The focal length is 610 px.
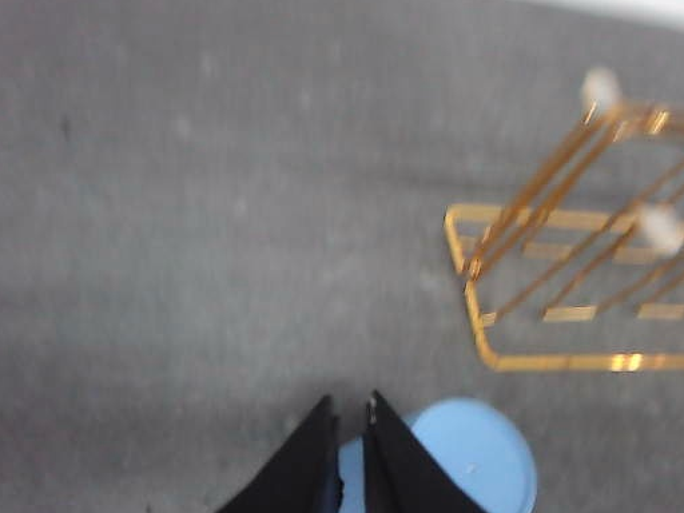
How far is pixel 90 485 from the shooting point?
0.31 m

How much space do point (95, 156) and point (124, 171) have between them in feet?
0.07

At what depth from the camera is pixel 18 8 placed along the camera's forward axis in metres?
0.47

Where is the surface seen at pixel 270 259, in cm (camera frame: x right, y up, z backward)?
(-4.8, -0.2, -40.6)

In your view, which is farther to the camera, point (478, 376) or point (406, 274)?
point (406, 274)

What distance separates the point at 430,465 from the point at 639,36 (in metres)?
0.74

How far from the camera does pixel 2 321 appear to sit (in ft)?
1.12

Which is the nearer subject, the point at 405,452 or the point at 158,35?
the point at 405,452

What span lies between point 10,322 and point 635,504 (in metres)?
0.39

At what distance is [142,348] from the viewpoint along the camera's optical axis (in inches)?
13.87

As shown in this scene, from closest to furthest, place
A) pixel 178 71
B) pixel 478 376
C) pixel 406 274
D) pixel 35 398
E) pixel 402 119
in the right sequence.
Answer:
pixel 35 398 → pixel 478 376 → pixel 406 274 → pixel 178 71 → pixel 402 119

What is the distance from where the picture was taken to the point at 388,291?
41.7 cm

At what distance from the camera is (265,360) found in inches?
14.44

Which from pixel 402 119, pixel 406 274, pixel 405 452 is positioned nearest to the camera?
pixel 405 452

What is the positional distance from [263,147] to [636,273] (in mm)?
312

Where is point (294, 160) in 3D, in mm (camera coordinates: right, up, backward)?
(-36, 72, -459)

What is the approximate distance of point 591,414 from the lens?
0.40m

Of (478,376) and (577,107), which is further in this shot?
(577,107)

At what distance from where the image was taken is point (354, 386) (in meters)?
0.37

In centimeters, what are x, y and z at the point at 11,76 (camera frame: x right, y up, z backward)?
(-23.1, 12.6, -43.3)

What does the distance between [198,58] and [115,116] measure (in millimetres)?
92

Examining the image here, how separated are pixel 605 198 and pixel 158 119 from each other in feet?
1.23

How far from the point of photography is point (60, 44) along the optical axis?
0.46 m
